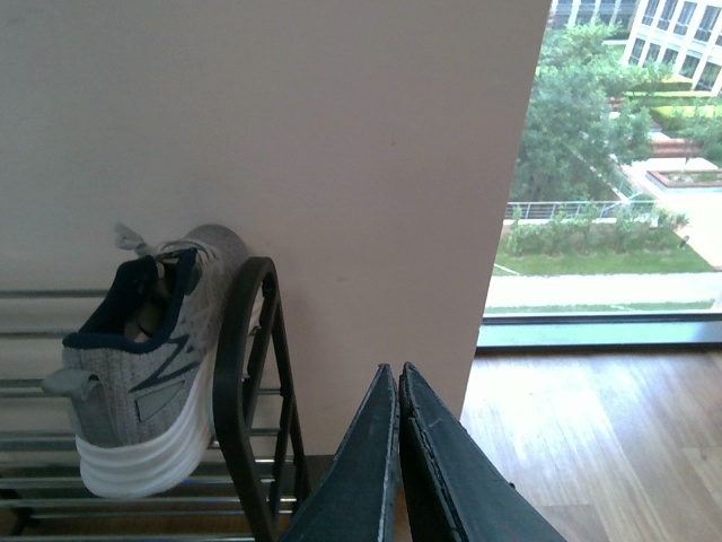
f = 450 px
Between the point at (518, 522) and the point at (156, 80), how much farther out is the latter? -> About 0.298 meters
How far from the point at (212, 431) is the rack at (239, 374)? -> About 0.040 meters
Judge whether the rack at (239, 374) lies more than 0.6 meters away from the camera. Yes or no? -> No
I'm trying to figure out how much farther back the point at (439, 131) is than the point at (212, 431). Any idea? -> About 0.105 meters
how much further back is the point at (624, 382) compared to the point at (260, 116) -> About 0.655 meters
From the point at (260, 116), how far is the point at (156, 80)? -> About 0.085 meters
What distance is there between the point at (518, 522) and the point at (439, 131)? -> About 0.374 meters
